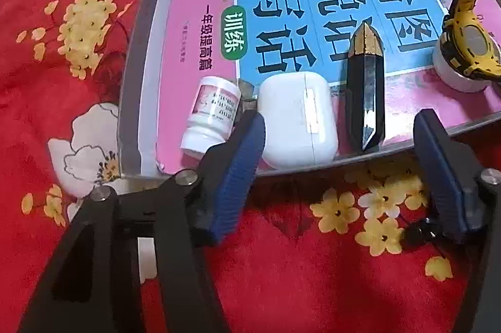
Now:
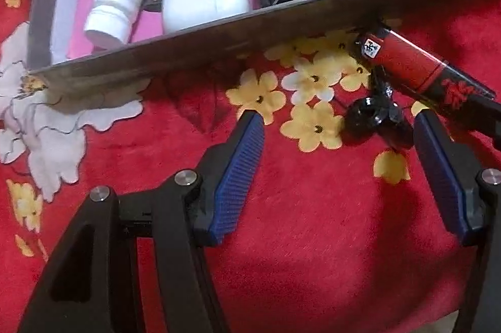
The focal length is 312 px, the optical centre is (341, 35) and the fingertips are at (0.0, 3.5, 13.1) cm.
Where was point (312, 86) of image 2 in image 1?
[382, 205]
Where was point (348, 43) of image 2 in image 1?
[413, 169]
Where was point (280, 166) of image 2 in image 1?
[352, 267]
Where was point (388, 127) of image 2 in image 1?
[440, 239]
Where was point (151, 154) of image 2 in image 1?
[240, 254]
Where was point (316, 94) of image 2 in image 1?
[385, 211]
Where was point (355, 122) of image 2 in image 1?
[415, 235]
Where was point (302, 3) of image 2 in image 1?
[386, 154]
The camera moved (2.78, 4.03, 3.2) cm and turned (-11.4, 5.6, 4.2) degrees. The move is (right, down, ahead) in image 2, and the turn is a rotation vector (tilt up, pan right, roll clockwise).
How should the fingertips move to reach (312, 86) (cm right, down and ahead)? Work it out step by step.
Same point in image 1: (382, 205)
Lens distortion: too large to triangulate
Estimated depth ≈ 15.2 cm
Right of the camera = (x − centre x) × depth / focal length = (312 − 341) × 15.2 / 312 = -1.4 cm
Down from the camera = (y − centre y) × depth / focal length = (86 − 35) × 15.2 / 312 = 2.5 cm
Offset = (right, down, depth) − fingertips = (-1.4, 2.5, 15.2) − (0.0, 3.5, 13.1) = (-1.4, -1.0, 2.1) cm
Would the fingertips close on that exact spot? no
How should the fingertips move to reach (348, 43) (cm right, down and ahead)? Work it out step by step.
Same point in image 1: (413, 169)
Lens distortion: too large to triangulate
Estimated depth ≈ 16.5 cm
Right of the camera = (x − centre x) × depth / focal length = (348 − 341) × 16.5 / 312 = 0.4 cm
Down from the camera = (y − centre y) × depth / focal length = (43 − 35) × 16.5 / 312 = 0.4 cm
Offset = (right, down, depth) − fingertips = (0.4, 0.4, 16.5) − (0.0, 3.5, 13.1) = (0.4, -3.1, 3.4) cm
Would the fingertips close on that exact spot? no
